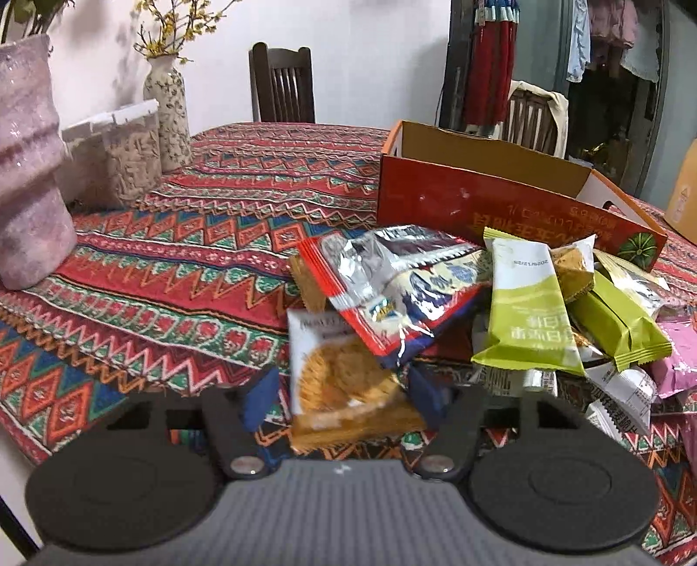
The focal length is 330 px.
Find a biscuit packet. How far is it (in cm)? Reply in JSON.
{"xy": [344, 398], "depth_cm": 15.4}
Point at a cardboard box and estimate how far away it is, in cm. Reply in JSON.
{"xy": [456, 183], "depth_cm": 26.2}
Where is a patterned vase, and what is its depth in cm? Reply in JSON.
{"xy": [163, 83], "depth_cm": 36.0}
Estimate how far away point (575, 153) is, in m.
2.880
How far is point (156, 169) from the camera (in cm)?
38.6
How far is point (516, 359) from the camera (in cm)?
13.3
